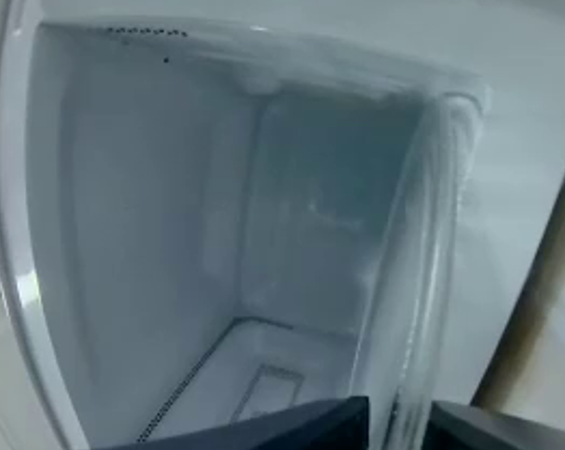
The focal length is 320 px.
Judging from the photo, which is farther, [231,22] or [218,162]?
[218,162]

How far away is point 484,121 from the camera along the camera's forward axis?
78 millimetres

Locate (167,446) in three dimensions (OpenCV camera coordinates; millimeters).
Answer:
(-30, 49, 69)

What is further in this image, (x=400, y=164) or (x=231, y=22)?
(x=400, y=164)

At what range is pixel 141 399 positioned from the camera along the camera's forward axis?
251mm

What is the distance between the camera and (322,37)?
0.089 m

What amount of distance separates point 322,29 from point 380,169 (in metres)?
0.261

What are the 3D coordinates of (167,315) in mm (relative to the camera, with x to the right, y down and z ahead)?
(-101, 75, 285)

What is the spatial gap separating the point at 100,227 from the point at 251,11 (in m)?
0.152

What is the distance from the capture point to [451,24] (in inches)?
2.91

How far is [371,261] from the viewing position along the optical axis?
366 mm

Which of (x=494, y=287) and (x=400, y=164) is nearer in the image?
(x=494, y=287)

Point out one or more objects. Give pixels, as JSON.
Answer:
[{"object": "turntable plate", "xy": [425, 235]}]

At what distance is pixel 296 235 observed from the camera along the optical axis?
38.5 cm

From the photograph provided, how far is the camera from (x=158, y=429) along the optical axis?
0.843ft

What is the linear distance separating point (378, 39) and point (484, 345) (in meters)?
0.108

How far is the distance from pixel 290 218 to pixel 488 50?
315mm

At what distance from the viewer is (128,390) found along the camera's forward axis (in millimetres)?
234
